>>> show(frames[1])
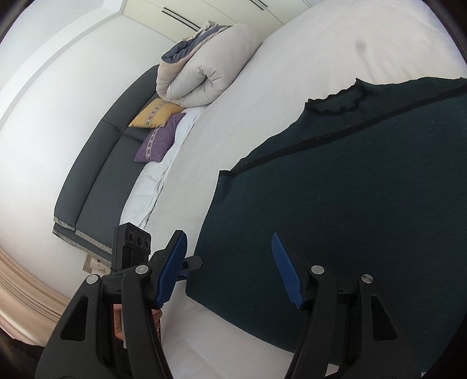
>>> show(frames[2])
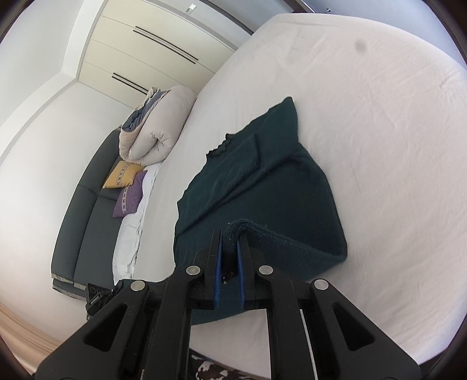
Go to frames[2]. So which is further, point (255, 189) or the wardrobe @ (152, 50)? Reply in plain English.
My answer is the wardrobe @ (152, 50).
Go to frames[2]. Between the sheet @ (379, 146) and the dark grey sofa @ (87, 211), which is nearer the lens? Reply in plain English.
The sheet is nearer the lens.
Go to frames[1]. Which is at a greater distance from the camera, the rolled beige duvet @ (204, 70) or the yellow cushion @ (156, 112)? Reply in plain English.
That would be the yellow cushion.
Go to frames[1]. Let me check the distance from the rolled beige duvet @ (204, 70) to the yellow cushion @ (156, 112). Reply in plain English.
That's roughly 57.8 cm.
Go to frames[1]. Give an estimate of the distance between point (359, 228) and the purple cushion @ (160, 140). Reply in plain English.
Just about 121.8 cm.
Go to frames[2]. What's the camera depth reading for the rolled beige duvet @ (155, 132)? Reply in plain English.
Looks like 120.7 cm.
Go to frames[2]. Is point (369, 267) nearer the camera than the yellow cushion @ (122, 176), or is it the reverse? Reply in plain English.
The nearer one is point (369, 267).
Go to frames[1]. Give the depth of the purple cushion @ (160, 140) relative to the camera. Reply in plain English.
113.4 cm or so.
